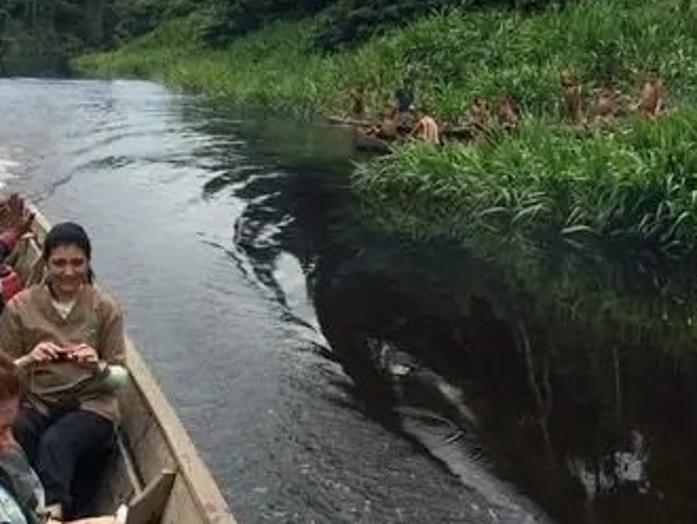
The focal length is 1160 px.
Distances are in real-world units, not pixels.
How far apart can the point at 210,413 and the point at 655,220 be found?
5.95 m

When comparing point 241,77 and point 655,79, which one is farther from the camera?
point 241,77

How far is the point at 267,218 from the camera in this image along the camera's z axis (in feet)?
47.5

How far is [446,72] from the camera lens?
2342cm

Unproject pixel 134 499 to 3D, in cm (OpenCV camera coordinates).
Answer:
(-85, 94, 462)

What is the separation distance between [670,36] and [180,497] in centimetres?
1705

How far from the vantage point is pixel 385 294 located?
1073cm

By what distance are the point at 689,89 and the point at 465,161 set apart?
4.57 m

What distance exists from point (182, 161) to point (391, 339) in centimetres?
1086

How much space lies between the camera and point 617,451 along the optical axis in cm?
701

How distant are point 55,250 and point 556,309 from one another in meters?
6.08

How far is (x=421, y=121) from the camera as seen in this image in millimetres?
17760

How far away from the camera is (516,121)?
657 inches

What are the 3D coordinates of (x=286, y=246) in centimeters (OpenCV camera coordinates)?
(-69, -18, 1288)

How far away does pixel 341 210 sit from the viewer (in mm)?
14919

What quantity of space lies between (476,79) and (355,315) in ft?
38.1

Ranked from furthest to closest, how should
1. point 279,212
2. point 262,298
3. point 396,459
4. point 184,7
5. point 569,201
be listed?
1. point 184,7
2. point 279,212
3. point 569,201
4. point 262,298
5. point 396,459

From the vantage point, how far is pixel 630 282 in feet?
36.1

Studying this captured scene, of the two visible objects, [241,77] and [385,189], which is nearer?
[385,189]

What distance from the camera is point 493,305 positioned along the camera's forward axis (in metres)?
10.4

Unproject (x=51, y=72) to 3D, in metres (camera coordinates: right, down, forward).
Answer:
(-13.09, -8.33, 50.61)

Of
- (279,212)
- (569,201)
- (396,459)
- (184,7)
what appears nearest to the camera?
(396,459)

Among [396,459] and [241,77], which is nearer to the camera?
[396,459]
